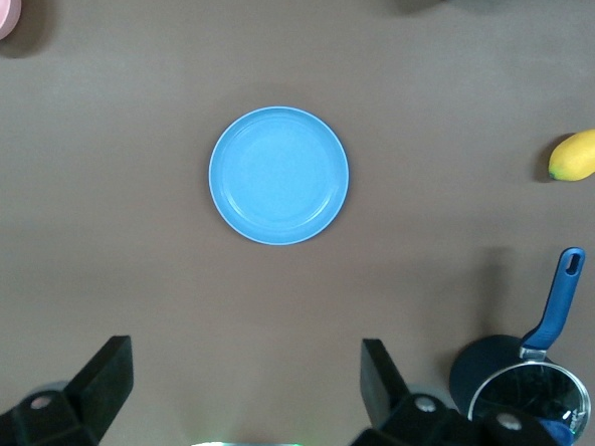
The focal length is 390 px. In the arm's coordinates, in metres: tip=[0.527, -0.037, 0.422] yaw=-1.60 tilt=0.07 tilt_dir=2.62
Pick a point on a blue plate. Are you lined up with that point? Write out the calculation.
Blue plate: pixel (278, 172)
Going straight down, the gripper lands at: (274, 198)
Error right in the picture ~ 0.007 m
Error up in the picture ~ 0.038 m
Picture right, in the arm's axes = (cos(yaw), sin(yaw)) = (cos(-1.60), sin(-1.60)) = (-0.029, -1.000)
Picture up, in the arm's axes = (-sin(yaw), cos(yaw)) = (1.000, -0.029)
Move = error right * picture right + error up * picture up = 0.007 * (-0.029, -1.000) + 0.038 * (1.000, -0.029) = (0.038, -0.008) m
Target = tip + move = (0.527, -0.037) + (0.038, -0.008) = (0.565, -0.045) m
Distance to move = sqrt(0.038**2 + (-0.008)**2) = 0.039 m
Lined up (within 0.02 m)? 0.039 >= 0.02, so no
